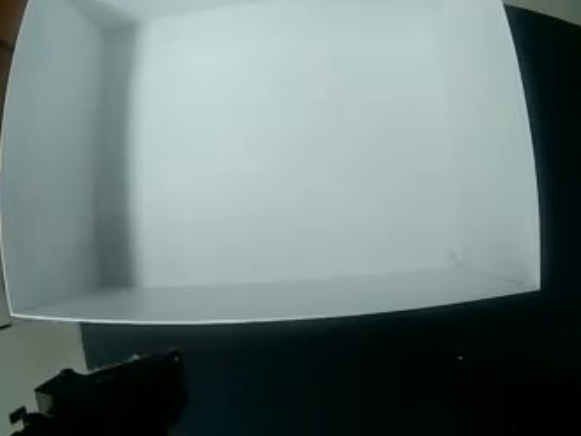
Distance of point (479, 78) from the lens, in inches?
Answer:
I'd estimate 10.0 in.
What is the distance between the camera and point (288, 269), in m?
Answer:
The camera is 0.344 m from point (288, 269).
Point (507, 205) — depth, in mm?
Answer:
That's 231 mm.
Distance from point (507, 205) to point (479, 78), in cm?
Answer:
10.5 cm
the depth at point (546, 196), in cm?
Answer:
It's roughly 32.7 cm from the lens.
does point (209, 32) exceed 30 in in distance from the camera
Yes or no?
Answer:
No.
